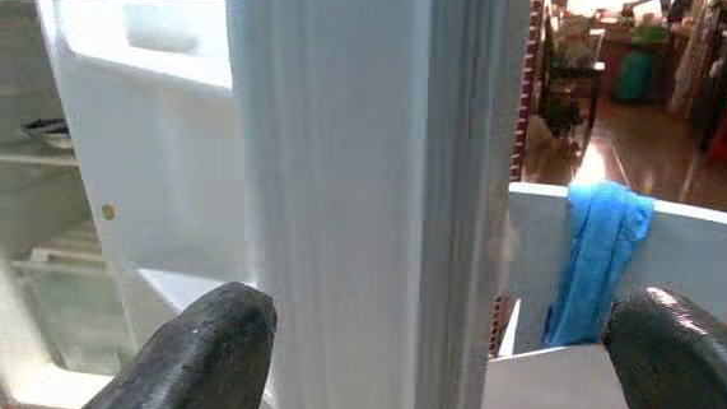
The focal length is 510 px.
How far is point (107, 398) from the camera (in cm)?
6.3
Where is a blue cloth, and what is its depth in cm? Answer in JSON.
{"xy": [613, 217], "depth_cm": 67.6}
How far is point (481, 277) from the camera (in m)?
0.274
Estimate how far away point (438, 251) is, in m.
0.273
